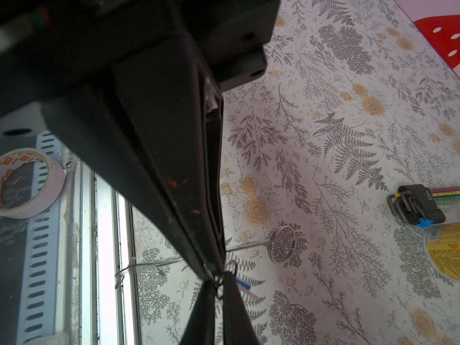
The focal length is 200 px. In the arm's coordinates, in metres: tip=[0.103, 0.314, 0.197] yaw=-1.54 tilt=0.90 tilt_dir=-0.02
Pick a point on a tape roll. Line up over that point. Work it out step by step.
Tape roll: at (3, 166)
Spot straight below the gripper: (208, 275)
Offset right in the image ≈ -0.293 m
Offset up in the image ≈ 0.134 m
Image right, in the arm's axes = (cos(yaw), sin(yaw)) = (cos(-1.54), sin(-1.54)) = (0.031, -1.000)
Image up, in the arm's axes = (-sin(yaw), cos(yaw)) = (1.000, 0.031)
Move = offset right × image right + offset up × image up = -0.293 × (0.031, -1.000) + 0.134 × (1.000, 0.031) = (0.125, 0.297) m
Target = tip + move = (0.103, 0.314) + (0.125, 0.297) = (0.228, 0.611) m
Length of the move = √(0.125² + 0.297²) = 0.322 m
Lined up to begin with (within 0.02 m)? 0.322 ≥ 0.02, so no
